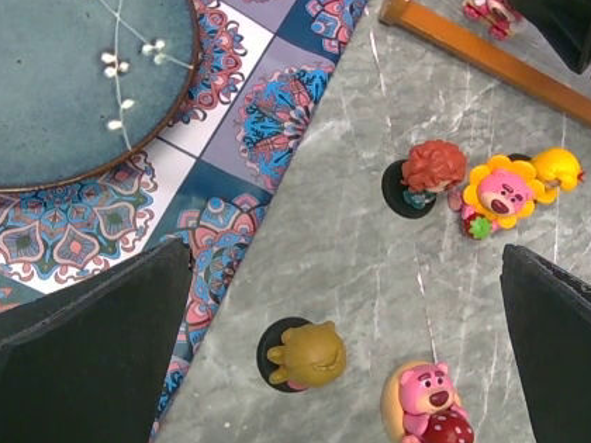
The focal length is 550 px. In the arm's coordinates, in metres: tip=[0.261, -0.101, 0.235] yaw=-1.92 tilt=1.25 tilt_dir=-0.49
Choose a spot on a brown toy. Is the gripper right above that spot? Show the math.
Brown toy: at (301, 355)
Spot straight below the gripper: (217, 325)
Offset right in the image: about 0.041 m
Offset up in the image: about -0.018 m
Image right, in the arm's axes = (cos(yaw), sin(yaw)) = (cos(-1.92), sin(-1.92)) = (-0.342, -0.940)
Image up, in the arm's axes = (-sin(yaw), cos(yaw)) = (0.940, -0.342)
Move = offset right * image right + offset up * image up = 0.041 * (-0.342, -0.940) + (-0.018) * (0.940, -0.342) = (-0.031, -0.032) m
Goal = tip + move = (0.261, -0.101) + (-0.031, -0.032) = (0.230, -0.133) m
Distance to move = sqrt((-0.031)^2 + (-0.032)^2) = 0.045 m
Lined up (within 0.02 m)? 0.045 >= 0.02, so no
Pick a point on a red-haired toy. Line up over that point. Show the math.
Red-haired toy: at (435, 165)
Spot straight below the gripper: (217, 325)
Offset right in the image: about 0.126 m
Offset up in the image: about 0.108 m
Image right, in the arm's axes = (cos(yaw), sin(yaw)) = (cos(-1.92), sin(-1.92)) = (-0.342, -0.940)
Image up, in the arm's axes = (-sin(yaw), cos(yaw)) = (0.940, -0.342)
Move = offset right * image right + offset up * image up = 0.126 * (-0.342, -0.940) + 0.108 * (0.940, -0.342) = (0.058, -0.155) m
Goal = tip + move = (0.261, -0.101) + (0.058, -0.155) = (0.319, -0.256) m
Distance to move = sqrt(0.058^2 + (-0.155)^2) = 0.165 m
Already lined up (within 0.02 m)? 0.165 >= 0.02, so no
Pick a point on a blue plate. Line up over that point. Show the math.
Blue plate: at (56, 27)
Spot straight below the gripper: (217, 325)
Offset right in the image: about -0.121 m
Offset up in the image: about 0.177 m
Image right, in the arm's axes = (cos(yaw), sin(yaw)) = (cos(-1.92), sin(-1.92)) = (-0.342, -0.940)
Image up, in the arm's axes = (-sin(yaw), cos(yaw)) = (0.940, -0.342)
Move = offset right * image right + offset up * image up = -0.121 * (-0.342, -0.940) + 0.177 * (0.940, -0.342) = (0.208, 0.053) m
Goal = tip + move = (0.261, -0.101) + (0.208, 0.053) = (0.469, -0.048) m
Distance to move = sqrt(0.208^2 + 0.053^2) = 0.215 m
Already lined up (within 0.02 m)? 0.215 >= 0.02, so no
